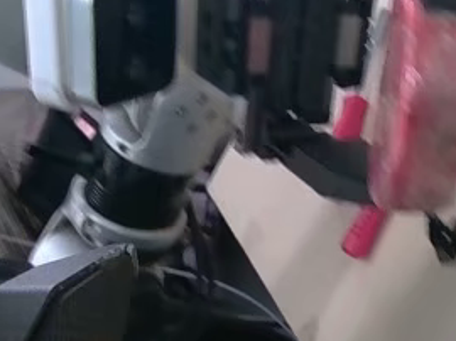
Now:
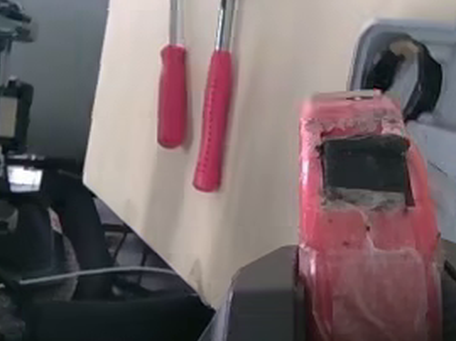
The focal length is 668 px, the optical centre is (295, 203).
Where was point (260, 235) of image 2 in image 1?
[404, 325]
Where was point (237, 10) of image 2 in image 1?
hidden
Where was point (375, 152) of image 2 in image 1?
on the gripper
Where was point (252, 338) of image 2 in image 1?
on the gripper
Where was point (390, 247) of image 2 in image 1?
moved
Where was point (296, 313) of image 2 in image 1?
on the gripper
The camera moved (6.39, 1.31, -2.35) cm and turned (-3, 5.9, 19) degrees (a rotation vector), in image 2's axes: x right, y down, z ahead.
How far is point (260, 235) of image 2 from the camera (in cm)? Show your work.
Match in image 1: (404, 325)
Lens distortion: small
With the camera's turn undone = (404, 325) rotated by (3, -5.9, -19) degrees = (362, 258)
Shift in x = 362 − 260 = 102 px
Pixels from centre = 362 − 295 = 67 px
Depth = (focal length × move right − pixels from centre × move ahead) / shift = (668 × 6.39 − 67 × (-2.35)) / 102 = (4268.52 − (-157.45)) / 102 = 4425.97 / 102 = 43.4 cm
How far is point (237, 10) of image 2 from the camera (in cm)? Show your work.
Match in image 1: hidden, so can't triangulate
Depth by eye ≈ 48.6 cm
